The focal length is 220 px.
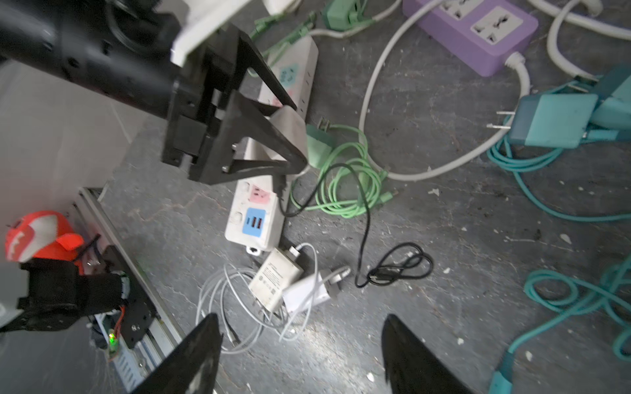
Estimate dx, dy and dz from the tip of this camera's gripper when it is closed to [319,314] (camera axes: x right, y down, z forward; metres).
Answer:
(0.023, 0.085, 0.178)

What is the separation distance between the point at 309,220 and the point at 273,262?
69 mm

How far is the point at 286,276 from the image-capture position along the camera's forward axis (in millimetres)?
271

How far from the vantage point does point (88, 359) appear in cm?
41.0

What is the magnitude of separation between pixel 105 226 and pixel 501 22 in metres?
0.731

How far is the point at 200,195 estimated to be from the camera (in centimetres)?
39.5

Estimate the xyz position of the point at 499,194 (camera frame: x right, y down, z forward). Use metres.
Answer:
(0.205, -0.002, 0.228)

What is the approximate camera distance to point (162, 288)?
38.1 centimetres

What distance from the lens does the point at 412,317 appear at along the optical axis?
234mm

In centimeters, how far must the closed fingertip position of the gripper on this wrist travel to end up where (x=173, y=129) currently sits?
12.4

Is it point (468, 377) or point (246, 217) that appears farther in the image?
point (246, 217)

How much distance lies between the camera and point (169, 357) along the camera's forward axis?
70 mm

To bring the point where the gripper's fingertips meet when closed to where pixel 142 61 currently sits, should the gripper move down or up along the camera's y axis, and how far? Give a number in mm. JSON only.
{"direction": "up", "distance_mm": 127}

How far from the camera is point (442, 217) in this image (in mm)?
243

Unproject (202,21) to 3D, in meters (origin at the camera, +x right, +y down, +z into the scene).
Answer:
(-0.052, -0.086, 0.116)

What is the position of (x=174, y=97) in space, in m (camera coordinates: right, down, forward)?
(-0.071, -0.052, 0.123)

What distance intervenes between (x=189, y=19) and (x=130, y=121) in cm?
60.4

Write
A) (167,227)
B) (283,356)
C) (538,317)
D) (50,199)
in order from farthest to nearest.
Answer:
(50,199) → (167,227) → (283,356) → (538,317)

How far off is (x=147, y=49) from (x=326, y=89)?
0.838 ft

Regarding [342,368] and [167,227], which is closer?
[342,368]

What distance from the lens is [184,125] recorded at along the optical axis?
5.26 inches

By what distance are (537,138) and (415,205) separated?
0.375 ft

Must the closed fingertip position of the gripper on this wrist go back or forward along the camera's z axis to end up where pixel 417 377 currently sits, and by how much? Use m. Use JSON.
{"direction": "back", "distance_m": 0.023}

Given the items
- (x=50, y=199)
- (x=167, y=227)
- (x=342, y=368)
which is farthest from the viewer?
(x=50, y=199)

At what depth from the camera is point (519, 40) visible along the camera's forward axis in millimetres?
226

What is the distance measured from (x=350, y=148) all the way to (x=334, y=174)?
0.041m

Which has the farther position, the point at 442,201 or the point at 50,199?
the point at 50,199
